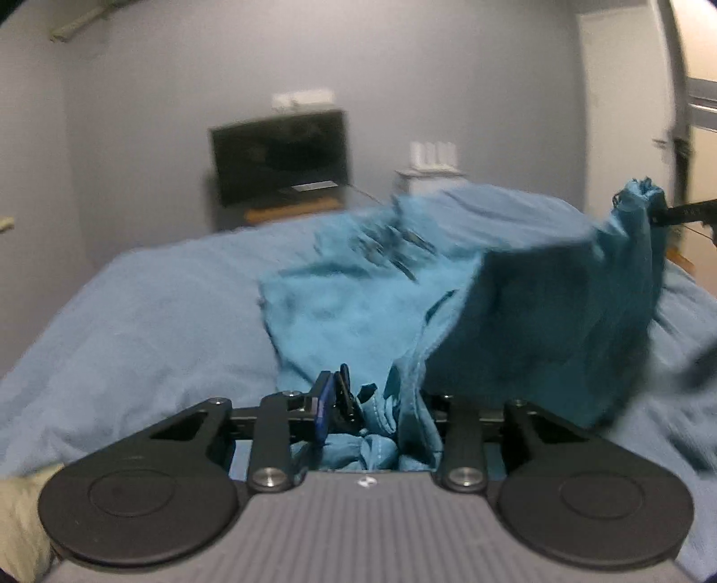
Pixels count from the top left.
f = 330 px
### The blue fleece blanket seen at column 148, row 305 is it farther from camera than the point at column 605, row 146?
no

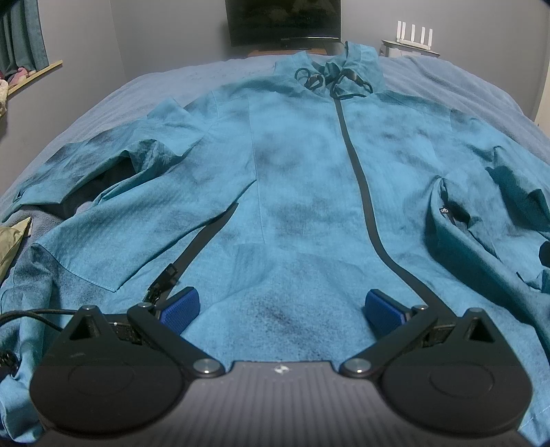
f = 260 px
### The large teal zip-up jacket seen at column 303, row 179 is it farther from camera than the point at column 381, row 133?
no

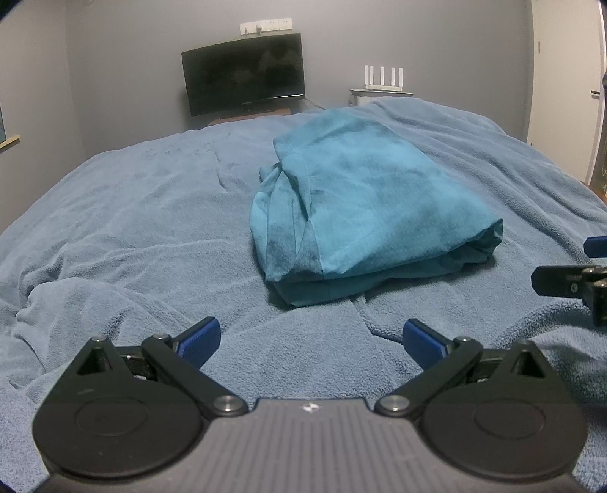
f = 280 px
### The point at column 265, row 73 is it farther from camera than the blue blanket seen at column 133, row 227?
yes

